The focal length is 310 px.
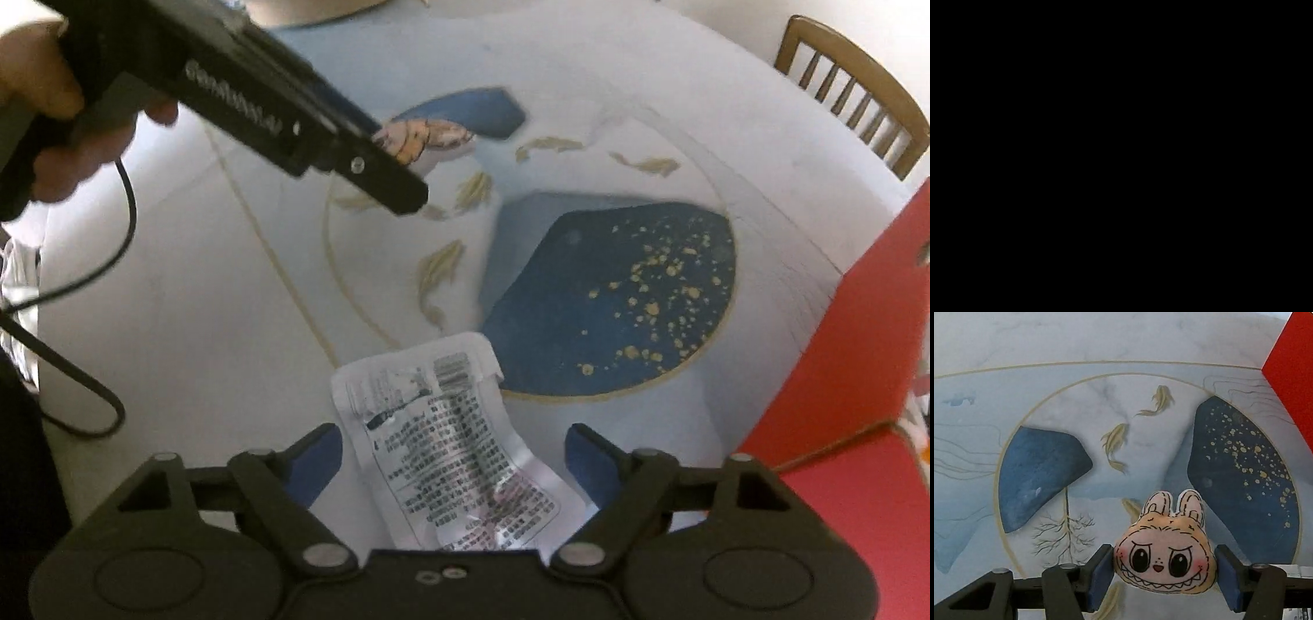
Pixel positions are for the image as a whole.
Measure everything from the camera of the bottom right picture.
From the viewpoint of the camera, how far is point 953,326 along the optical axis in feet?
1.08

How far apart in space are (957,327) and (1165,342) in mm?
270

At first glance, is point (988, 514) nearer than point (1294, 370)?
Yes

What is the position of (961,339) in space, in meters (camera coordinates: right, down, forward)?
(-0.199, -0.151, 0.312)

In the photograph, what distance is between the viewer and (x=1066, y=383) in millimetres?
283

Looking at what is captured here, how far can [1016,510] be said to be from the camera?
203 mm

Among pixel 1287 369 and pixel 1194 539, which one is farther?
pixel 1287 369

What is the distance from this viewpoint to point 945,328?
0.33 meters

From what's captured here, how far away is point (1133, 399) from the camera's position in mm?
282

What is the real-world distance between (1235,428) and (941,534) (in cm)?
26.5

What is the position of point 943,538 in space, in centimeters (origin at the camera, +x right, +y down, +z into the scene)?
(-12.6, 4.7, 18.3)

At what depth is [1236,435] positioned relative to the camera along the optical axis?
10.72 inches

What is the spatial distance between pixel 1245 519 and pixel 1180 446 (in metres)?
0.08

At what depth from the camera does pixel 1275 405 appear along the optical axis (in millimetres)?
312

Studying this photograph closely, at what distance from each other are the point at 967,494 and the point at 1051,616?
0.16 meters

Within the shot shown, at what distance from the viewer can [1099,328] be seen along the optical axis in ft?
1.15
